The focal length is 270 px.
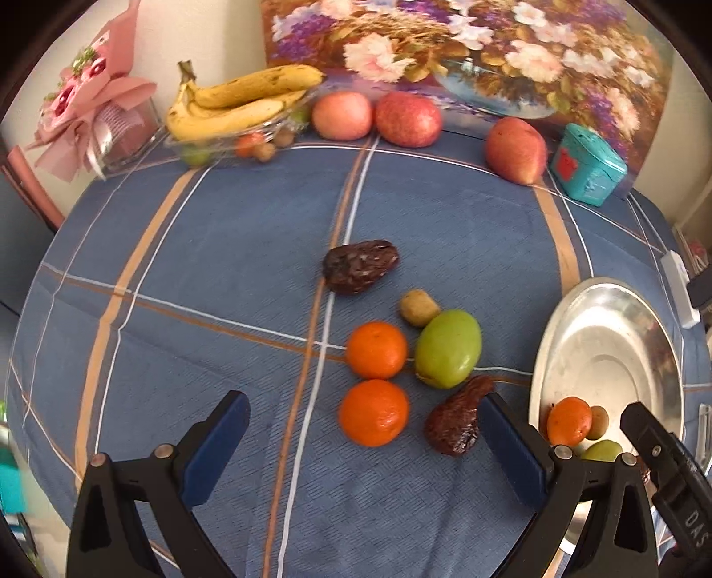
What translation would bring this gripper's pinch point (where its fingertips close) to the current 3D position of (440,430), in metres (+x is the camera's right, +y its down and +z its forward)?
(0.044, 0.029, 0.004)

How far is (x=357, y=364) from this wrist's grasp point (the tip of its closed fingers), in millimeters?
26

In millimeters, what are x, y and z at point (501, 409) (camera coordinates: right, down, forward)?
(53, 37, 88)

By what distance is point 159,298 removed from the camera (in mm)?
200

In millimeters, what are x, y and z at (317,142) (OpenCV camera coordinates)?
(-51, -204, 279)

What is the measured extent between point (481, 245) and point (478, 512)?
204 mm

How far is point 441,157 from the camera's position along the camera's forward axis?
0.866ft

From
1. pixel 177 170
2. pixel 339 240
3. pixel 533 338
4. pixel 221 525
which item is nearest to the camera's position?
pixel 221 525

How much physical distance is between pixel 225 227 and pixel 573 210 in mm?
383

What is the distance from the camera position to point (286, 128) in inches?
9.58

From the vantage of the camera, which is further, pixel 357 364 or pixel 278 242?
pixel 278 242

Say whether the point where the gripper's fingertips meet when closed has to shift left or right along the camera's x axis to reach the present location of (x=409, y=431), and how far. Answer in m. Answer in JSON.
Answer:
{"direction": "right", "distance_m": 0.031}

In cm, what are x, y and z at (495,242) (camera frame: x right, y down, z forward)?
(11.6, -5.9, 20.9)

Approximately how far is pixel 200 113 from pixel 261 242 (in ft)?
0.764

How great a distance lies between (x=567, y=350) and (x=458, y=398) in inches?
4.60

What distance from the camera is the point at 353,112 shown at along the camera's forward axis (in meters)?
0.245

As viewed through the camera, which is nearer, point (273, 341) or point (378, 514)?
point (378, 514)

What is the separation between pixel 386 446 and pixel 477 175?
272mm

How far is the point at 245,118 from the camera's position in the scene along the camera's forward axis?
22.2 cm

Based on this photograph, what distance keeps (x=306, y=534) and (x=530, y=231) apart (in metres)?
0.303

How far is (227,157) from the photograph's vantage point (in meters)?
0.267

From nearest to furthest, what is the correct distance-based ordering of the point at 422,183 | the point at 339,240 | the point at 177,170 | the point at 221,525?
1. the point at 221,525
2. the point at 339,240
3. the point at 422,183
4. the point at 177,170

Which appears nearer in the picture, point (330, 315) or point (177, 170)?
point (330, 315)

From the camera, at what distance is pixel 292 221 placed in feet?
0.740

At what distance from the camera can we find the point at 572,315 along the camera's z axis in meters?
0.167

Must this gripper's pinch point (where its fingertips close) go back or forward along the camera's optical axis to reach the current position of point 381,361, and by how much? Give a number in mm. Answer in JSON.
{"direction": "forward", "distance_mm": 22}

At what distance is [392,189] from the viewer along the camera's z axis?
0.236m
